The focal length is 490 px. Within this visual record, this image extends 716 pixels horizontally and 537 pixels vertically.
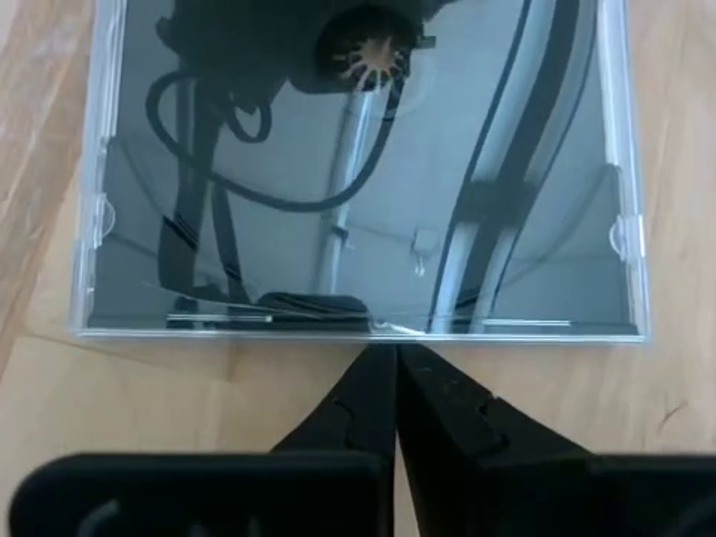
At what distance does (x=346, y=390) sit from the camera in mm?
76

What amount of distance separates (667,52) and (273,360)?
14.3cm

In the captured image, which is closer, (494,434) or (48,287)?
(494,434)

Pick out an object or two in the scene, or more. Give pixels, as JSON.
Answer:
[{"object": "case", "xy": [360, 166]}]

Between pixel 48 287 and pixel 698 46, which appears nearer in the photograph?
pixel 48 287

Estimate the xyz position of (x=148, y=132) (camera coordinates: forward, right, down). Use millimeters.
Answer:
(118, -52, -34)

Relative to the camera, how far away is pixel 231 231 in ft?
0.383

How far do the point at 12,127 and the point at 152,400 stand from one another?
0.075 m

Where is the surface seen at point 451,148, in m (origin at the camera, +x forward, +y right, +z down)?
(0.126, 0.024, -0.031)

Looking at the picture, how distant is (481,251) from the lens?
0.123 metres

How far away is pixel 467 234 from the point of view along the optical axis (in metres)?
0.123

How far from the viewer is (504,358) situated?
0.397ft

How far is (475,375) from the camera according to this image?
4.70 inches

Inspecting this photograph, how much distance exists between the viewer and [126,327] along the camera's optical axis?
0.110 meters

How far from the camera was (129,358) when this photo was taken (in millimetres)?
110

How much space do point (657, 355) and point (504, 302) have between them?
0.144 feet

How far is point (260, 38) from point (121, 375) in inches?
3.56

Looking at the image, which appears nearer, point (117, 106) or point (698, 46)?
point (117, 106)
